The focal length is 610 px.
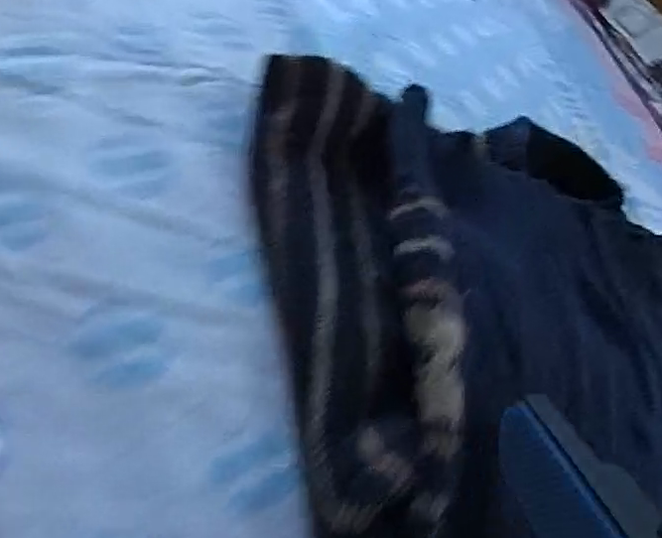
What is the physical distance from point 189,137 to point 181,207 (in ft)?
0.119

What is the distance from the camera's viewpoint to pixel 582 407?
26.7cm

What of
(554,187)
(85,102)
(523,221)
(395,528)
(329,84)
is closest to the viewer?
(395,528)

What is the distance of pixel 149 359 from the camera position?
168 mm

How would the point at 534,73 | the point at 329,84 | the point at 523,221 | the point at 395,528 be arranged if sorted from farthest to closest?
the point at 534,73
the point at 523,221
the point at 329,84
the point at 395,528

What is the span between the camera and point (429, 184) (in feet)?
0.758

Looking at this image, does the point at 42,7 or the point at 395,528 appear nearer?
the point at 395,528

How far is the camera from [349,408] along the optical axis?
0.604 feet

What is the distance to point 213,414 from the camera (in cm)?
17.2

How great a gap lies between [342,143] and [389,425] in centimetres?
11.8

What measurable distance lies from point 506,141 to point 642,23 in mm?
1096

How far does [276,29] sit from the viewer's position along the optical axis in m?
0.315

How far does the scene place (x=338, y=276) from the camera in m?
0.208

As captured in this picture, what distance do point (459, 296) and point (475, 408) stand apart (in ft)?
0.125

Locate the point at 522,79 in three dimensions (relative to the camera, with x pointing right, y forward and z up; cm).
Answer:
(19.9, 57.7, 18.7)

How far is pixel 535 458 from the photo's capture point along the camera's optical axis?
0.330ft

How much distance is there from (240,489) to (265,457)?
1.4 centimetres

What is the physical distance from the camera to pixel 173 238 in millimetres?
196

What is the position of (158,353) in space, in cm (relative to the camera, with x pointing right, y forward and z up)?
(-4.9, 17.0, -2.5)

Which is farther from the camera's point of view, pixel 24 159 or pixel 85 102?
pixel 85 102

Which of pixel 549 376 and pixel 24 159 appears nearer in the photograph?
pixel 24 159

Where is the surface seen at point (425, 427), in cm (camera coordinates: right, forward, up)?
(2.9, 17.7, -4.7)

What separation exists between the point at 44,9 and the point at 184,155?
3.44 inches
